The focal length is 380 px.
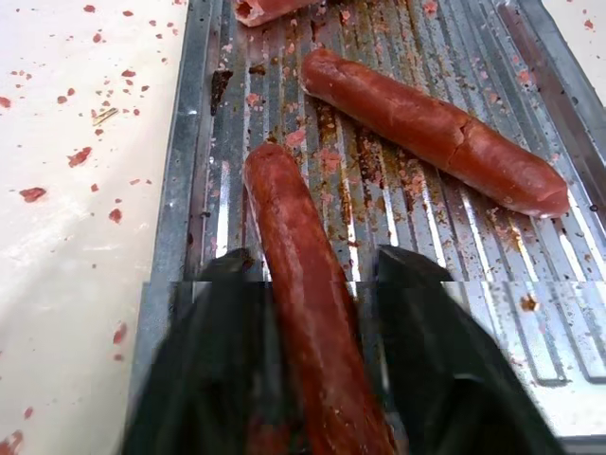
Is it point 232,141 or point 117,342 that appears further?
point 232,141

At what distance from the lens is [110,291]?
10.7cm

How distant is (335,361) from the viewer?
73 millimetres

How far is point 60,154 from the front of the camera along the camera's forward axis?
0.414 feet

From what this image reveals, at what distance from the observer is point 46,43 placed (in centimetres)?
14.7

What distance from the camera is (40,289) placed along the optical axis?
0.107m

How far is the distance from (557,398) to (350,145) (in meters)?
0.090

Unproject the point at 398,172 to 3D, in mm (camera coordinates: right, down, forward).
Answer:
(33, -18, 123)

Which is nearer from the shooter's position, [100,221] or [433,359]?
[433,359]

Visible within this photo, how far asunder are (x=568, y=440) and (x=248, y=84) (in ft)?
0.450

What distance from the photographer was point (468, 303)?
0.101m

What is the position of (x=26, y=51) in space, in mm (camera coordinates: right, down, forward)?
(-106, -69, 145)

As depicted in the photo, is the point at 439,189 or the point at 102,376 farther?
the point at 439,189

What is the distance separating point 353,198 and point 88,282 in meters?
0.083

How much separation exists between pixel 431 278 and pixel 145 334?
69 millimetres

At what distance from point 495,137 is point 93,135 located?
0.433 feet

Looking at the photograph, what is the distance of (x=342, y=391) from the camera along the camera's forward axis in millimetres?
70

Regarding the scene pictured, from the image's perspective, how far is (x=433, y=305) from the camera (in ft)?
0.233

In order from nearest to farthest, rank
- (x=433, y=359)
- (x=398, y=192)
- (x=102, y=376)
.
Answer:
(x=433, y=359)
(x=102, y=376)
(x=398, y=192)

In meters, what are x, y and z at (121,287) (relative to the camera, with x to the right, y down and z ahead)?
(-0.051, 0.018, 0.107)

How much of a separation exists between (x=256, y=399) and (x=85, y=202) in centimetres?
8.6

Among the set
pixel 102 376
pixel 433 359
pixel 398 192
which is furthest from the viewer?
pixel 398 192

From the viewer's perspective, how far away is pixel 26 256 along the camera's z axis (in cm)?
11.1
